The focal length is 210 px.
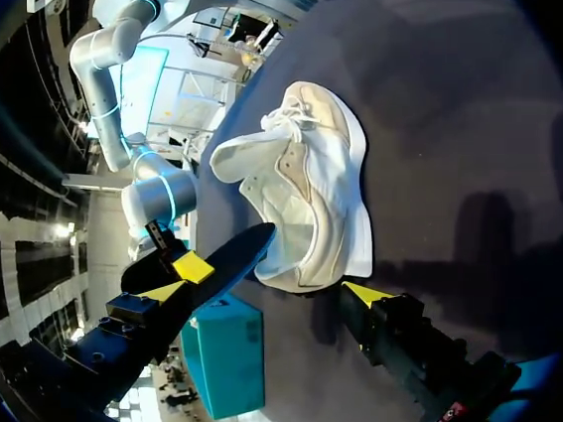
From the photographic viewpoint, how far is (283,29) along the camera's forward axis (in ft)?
5.17

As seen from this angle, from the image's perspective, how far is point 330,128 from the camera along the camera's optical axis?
0.22 m

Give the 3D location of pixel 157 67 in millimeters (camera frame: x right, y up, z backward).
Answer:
(-1209, 1445, -1452)

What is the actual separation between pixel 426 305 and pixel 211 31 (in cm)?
327.2

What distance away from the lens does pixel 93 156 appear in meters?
4.93

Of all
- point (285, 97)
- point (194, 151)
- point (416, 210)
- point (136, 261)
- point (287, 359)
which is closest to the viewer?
point (416, 210)

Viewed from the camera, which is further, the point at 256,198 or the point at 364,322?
the point at 256,198

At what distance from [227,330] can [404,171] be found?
40.1 centimetres

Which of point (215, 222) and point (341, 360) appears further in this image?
point (215, 222)

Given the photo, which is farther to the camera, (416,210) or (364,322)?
(416,210)

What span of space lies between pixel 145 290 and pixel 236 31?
2678 millimetres

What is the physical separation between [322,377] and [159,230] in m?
0.32

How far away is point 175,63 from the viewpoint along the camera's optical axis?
8.200 ft

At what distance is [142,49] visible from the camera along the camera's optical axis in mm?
1268

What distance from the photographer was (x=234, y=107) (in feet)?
2.14

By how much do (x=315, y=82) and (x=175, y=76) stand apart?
11.463 ft

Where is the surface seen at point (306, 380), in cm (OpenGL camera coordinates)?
(4.9, -29.0, -27.1)

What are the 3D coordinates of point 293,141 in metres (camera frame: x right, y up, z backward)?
(0.012, 0.067, -0.196)

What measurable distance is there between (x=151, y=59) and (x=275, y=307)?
2.35 metres

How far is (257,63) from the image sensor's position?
2.00m

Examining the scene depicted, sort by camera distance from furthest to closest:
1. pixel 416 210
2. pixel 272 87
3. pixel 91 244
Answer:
pixel 91 244
pixel 272 87
pixel 416 210

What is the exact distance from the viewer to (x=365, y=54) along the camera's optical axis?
0.22 meters

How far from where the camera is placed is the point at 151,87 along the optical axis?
4.922ft
